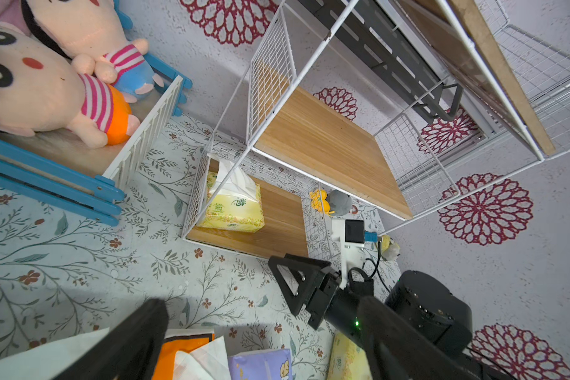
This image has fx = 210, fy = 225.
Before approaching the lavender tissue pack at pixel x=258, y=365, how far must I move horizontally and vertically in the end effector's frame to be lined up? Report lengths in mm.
13 left; 242 down
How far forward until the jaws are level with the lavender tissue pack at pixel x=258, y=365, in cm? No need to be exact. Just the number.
9
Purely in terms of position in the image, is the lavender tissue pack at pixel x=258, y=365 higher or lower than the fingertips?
lower
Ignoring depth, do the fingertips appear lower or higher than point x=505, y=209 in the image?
lower
